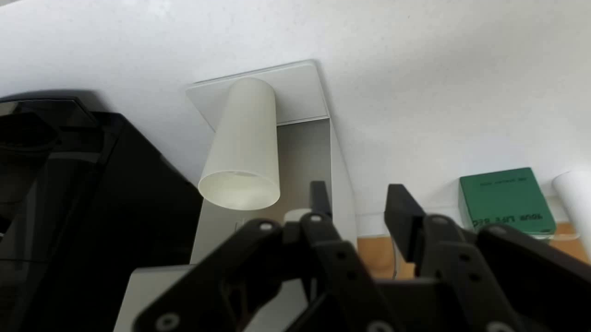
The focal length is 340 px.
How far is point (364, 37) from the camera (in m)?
0.391
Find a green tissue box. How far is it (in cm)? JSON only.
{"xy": [508, 198], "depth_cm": 57.0}
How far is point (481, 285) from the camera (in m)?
0.086
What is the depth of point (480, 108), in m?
0.477
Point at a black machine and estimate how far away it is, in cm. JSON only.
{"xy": [125, 222], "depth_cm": 49.5}
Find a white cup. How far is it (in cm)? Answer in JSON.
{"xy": [244, 139], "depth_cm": 36.3}
